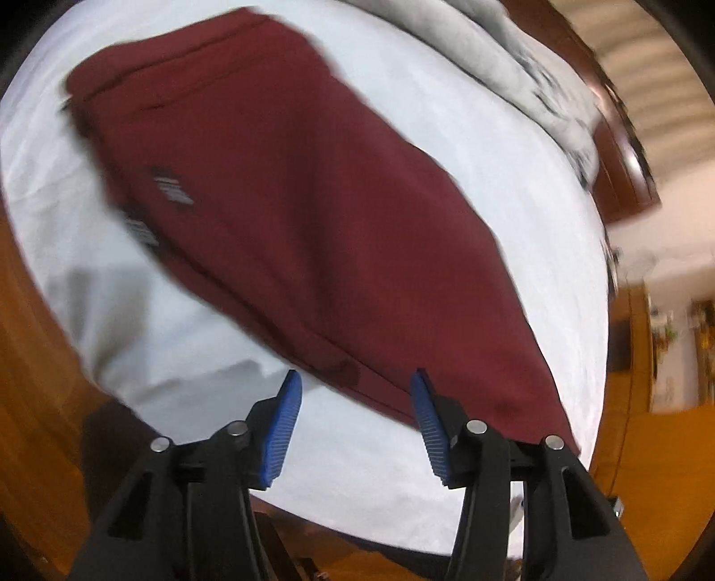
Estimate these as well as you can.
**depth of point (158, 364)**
about 108 mm

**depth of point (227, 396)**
about 123 mm

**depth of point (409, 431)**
about 183 mm

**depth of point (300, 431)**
about 141 mm

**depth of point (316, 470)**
about 141 mm

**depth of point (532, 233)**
about 392 mm

